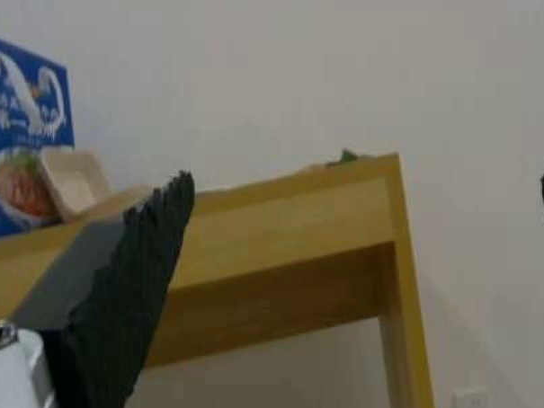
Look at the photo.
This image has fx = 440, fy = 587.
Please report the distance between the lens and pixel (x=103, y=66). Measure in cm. 124.6 cm
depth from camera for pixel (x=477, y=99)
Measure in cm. 110.4 cm
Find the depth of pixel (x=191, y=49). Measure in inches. 47.7 in
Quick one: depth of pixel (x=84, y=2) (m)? 1.260 m
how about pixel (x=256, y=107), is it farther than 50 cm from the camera Yes
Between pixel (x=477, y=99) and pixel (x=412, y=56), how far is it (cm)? 19.5 cm
